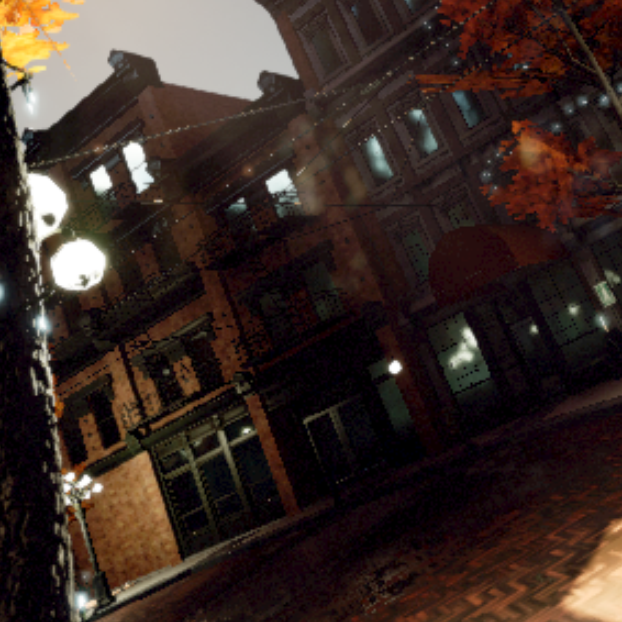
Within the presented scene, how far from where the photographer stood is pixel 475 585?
7.13 meters

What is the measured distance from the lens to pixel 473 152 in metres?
17.6

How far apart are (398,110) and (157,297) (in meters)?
10.1

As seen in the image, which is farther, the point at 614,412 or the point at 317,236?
the point at 317,236

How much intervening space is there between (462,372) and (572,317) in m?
3.36

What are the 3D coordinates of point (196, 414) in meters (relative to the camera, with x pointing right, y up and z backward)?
(-3.21, -2.87, -23.28)

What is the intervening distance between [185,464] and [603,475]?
17355 millimetres

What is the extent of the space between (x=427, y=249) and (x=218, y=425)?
8667mm

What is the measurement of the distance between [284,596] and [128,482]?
15413mm

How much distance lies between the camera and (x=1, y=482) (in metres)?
1.88

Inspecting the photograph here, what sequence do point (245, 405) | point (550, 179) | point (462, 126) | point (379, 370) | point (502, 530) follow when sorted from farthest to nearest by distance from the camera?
point (245, 405) → point (379, 370) → point (462, 126) → point (550, 179) → point (502, 530)

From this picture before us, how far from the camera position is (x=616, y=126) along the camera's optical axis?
15.4 metres

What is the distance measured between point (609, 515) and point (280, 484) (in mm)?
15407

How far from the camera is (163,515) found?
2466cm

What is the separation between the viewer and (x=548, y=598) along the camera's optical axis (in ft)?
19.1

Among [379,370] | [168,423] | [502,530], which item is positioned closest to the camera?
[502,530]

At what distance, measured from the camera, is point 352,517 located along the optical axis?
16203 mm

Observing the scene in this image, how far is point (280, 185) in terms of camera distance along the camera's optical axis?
2115 centimetres

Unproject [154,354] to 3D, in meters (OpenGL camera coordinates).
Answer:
(-4.51, -1.09, -23.28)

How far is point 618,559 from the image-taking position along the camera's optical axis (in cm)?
579

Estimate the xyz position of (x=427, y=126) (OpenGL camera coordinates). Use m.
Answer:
(3.20, 5.04, -18.44)

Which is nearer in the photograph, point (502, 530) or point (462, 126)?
point (502, 530)

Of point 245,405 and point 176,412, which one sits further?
point 176,412
